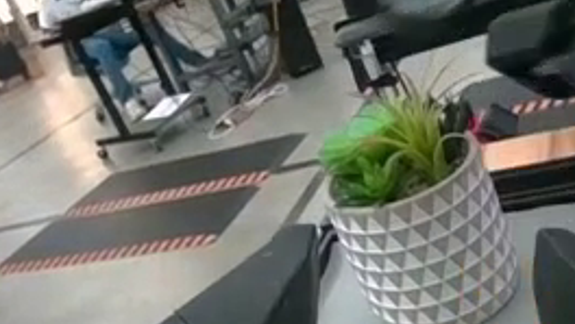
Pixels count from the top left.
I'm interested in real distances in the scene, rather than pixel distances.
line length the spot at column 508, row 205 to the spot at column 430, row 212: 0.18 m
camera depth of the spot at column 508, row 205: 0.64 m
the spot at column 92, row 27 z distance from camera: 3.82 m
